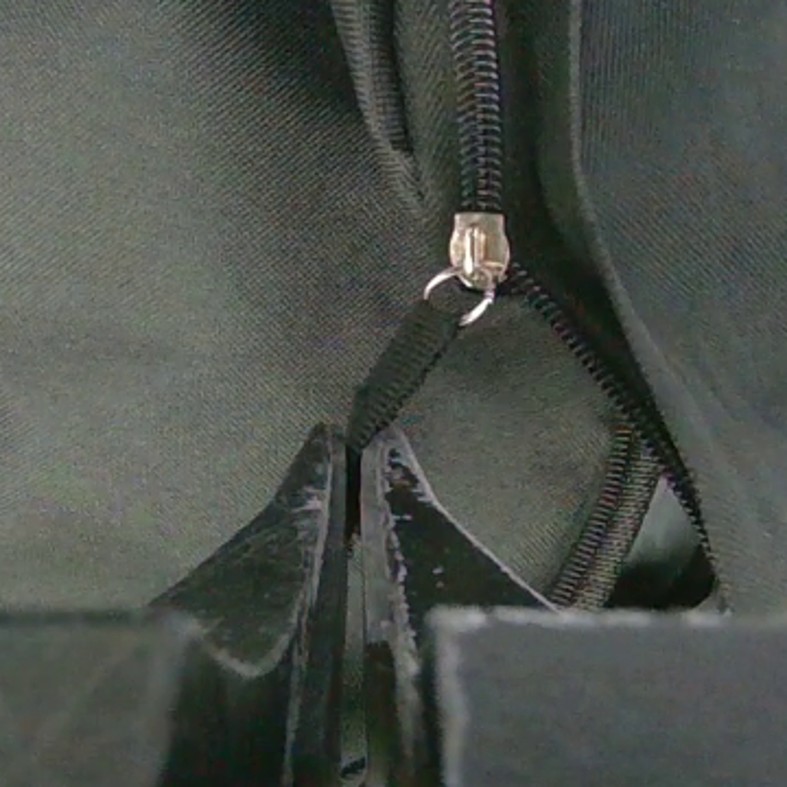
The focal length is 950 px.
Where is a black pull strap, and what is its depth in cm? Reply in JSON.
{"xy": [409, 363], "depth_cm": 14.2}
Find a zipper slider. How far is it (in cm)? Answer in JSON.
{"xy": [477, 254], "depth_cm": 14.2}
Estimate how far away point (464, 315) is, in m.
0.143
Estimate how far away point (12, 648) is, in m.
0.033
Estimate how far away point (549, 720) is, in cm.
3.1
